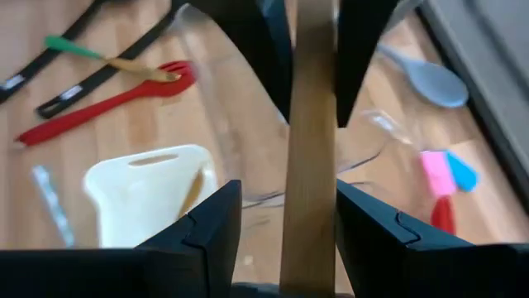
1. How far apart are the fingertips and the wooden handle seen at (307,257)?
approx. 32 mm
